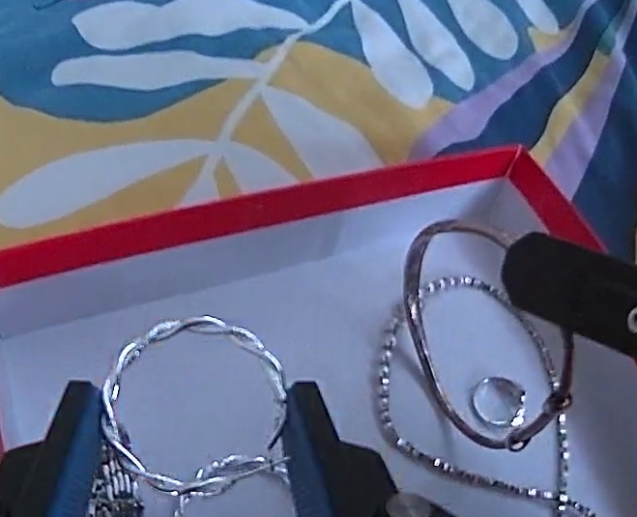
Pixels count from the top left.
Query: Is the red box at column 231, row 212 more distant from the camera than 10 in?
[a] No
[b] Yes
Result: [a] No
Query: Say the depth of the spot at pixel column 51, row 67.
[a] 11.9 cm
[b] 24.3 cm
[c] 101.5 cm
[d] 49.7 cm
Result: [b] 24.3 cm
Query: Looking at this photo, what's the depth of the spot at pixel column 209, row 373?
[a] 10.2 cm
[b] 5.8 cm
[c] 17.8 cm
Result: [c] 17.8 cm
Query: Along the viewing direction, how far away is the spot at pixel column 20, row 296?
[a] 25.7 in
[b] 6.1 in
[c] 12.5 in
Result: [b] 6.1 in
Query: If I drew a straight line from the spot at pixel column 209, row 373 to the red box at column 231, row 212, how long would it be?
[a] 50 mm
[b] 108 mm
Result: [a] 50 mm
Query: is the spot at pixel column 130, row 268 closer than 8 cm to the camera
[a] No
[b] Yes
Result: [a] No
